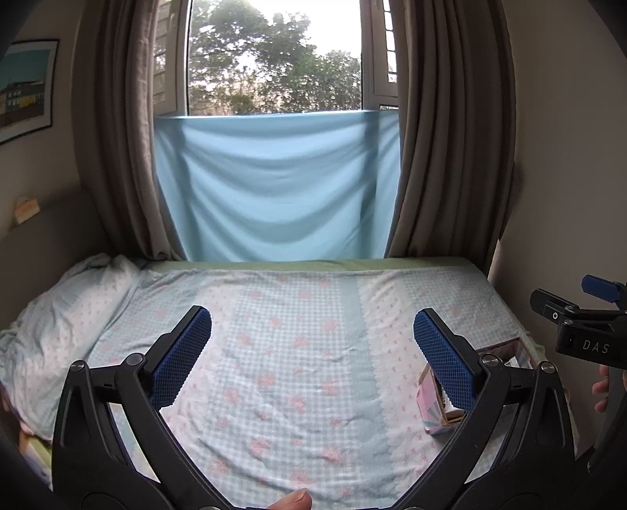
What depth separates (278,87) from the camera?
92.0 centimetres

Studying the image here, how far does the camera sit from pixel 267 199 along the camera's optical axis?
1.121 m

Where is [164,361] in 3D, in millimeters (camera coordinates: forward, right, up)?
(69, -55, -44)

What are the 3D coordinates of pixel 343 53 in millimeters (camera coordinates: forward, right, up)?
(839, 134, 847)

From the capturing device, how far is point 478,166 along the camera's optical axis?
84.3 centimetres

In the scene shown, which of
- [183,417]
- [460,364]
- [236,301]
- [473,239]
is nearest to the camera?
[460,364]

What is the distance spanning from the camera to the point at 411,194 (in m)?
0.908

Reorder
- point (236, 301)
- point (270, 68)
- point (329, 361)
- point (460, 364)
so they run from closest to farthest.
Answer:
point (460, 364) < point (329, 361) < point (236, 301) < point (270, 68)

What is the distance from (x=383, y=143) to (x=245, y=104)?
661mm

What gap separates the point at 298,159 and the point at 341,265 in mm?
501

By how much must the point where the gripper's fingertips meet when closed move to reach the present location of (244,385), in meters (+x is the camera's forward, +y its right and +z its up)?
(0.391, -0.177, -0.332)

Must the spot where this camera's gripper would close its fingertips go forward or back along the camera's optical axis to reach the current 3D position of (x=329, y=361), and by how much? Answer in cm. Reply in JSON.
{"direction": "forward", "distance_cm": 46.4}

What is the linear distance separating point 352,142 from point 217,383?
104.2 centimetres

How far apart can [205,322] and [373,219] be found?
113.9 cm

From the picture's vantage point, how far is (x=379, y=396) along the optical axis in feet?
1.612

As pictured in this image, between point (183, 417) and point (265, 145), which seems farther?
point (265, 145)

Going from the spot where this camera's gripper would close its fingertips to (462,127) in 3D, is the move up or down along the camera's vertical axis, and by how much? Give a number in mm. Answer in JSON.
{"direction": "up", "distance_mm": 492}

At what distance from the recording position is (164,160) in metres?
0.985

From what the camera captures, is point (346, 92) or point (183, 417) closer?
point (183, 417)

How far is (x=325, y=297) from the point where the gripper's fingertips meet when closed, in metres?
0.705

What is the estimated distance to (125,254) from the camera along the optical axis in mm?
1002

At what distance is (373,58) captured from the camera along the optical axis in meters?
0.817

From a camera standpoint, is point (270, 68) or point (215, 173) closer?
point (270, 68)

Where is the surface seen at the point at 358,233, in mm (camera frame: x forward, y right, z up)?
(1216, 227, 43)

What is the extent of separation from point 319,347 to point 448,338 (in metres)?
0.612

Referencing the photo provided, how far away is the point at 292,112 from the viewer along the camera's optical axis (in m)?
0.971

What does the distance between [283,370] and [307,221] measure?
0.749 metres
